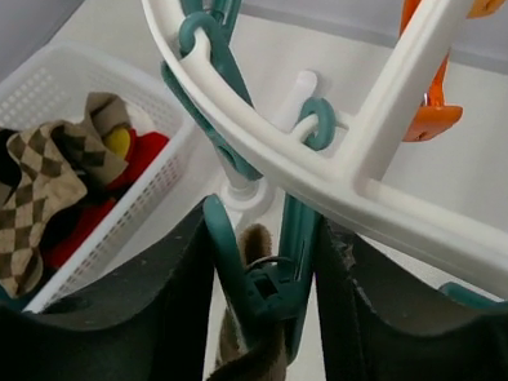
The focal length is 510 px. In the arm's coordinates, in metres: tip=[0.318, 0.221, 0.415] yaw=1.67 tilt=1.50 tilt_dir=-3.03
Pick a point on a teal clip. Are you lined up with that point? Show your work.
Teal clip: pixel (258, 275)
Spot straight below the gripper: (264, 205)
Error right in the picture ~ -0.001 m
Error up in the picture ~ -0.022 m
Picture right, in the arm's axes = (cos(yaw), sin(yaw)) = (cos(1.67), sin(1.67)) = (-0.099, 0.995)
Picture up, in the arm's axes = (-sin(yaw), cos(yaw)) = (-0.995, -0.099)
Move = error right * picture right + error up * picture up = -0.001 * (-0.099, 0.995) + (-0.022) * (-0.995, -0.099) = (0.022, 0.001) m
Goal = tip + move = (0.318, 0.221) + (0.022, 0.001) = (0.340, 0.222) m
Length of the move = sqrt(0.022**2 + 0.001**2) = 0.022 m
Lined up (within 0.02 m)? 0.022 >= 0.02, so no
